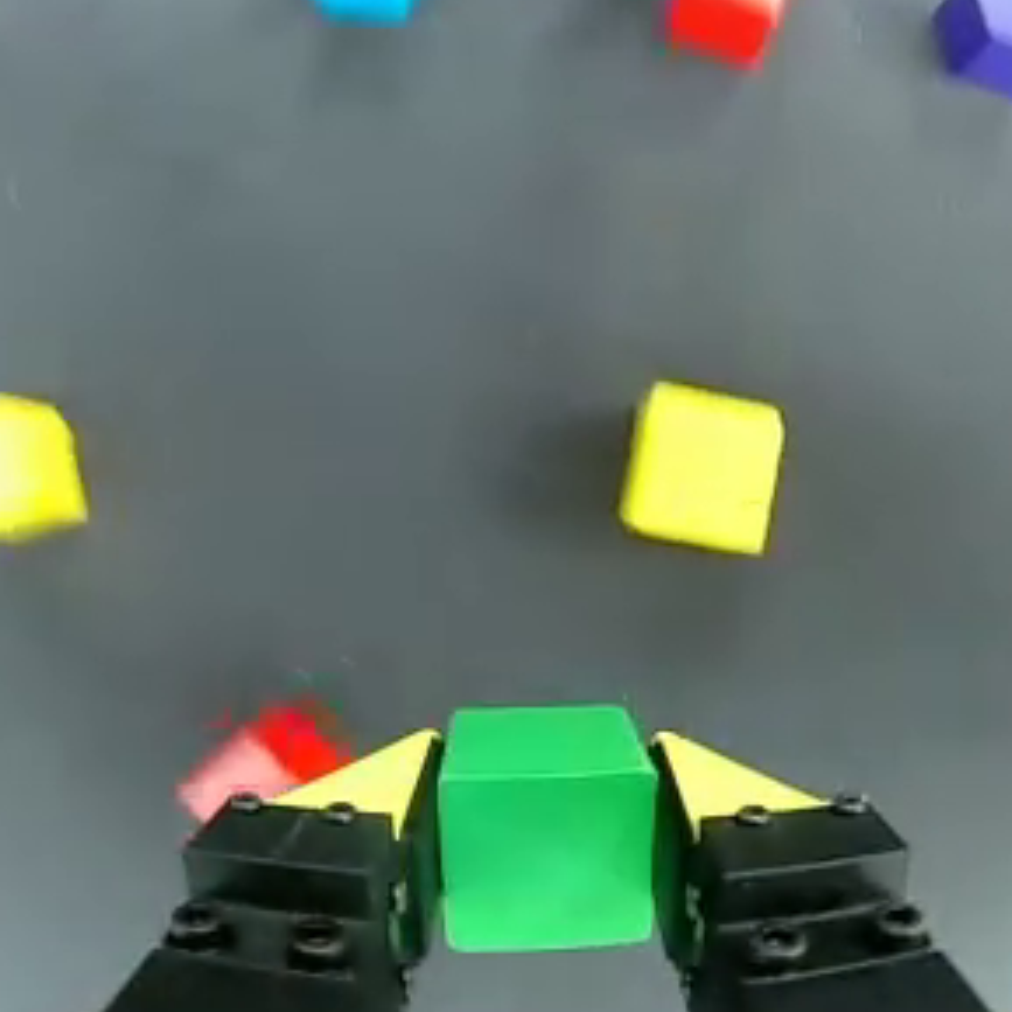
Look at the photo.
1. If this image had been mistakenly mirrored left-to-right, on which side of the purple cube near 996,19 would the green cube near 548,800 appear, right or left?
right
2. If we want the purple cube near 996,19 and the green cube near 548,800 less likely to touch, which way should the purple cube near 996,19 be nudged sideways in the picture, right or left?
right
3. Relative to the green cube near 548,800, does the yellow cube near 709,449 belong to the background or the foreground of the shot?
the background
